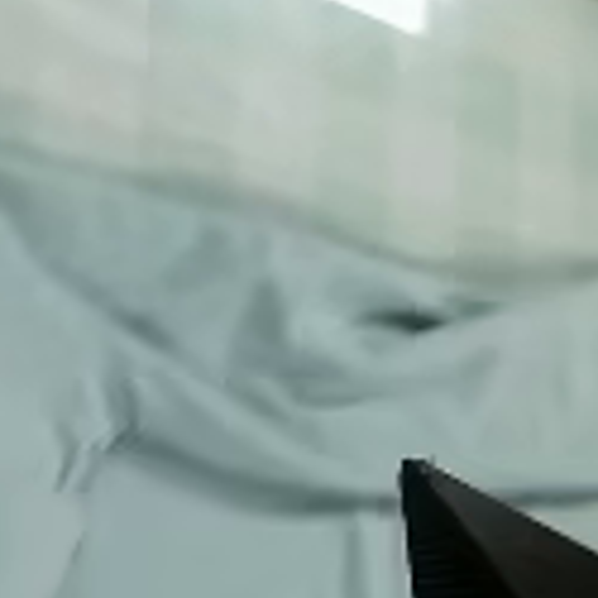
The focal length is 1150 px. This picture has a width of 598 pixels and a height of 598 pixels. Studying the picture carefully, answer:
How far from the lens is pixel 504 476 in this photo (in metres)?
0.475

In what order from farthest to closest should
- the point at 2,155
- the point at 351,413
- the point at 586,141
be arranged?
the point at 586,141 → the point at 351,413 → the point at 2,155

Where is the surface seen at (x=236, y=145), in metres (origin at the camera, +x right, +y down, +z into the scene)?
(-0.021, -0.052, 0.394)

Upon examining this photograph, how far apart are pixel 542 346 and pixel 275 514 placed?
158 mm

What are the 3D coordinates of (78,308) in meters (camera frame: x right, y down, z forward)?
(-0.067, 0.003, 0.347)

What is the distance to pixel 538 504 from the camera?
0.488m

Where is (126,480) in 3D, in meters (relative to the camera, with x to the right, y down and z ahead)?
(-0.054, 0.057, 0.357)

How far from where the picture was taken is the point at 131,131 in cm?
36.6

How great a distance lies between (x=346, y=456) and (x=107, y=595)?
10.8 cm

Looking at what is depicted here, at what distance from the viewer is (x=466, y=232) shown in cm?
46.7

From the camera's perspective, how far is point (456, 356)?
18.08 inches

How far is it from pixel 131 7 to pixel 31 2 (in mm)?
36

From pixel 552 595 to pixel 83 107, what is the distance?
29.0 cm

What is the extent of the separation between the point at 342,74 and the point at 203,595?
0.636 feet

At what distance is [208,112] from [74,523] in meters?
0.143

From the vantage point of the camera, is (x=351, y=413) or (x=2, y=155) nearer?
(x=2, y=155)

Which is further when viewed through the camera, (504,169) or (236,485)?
(504,169)

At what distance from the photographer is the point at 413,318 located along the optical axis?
44.5 cm

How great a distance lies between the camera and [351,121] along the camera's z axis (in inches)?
16.93

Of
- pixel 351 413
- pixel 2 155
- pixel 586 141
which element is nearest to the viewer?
pixel 2 155

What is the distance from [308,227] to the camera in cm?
41.2

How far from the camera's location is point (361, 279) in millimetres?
428

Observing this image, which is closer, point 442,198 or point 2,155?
point 2,155
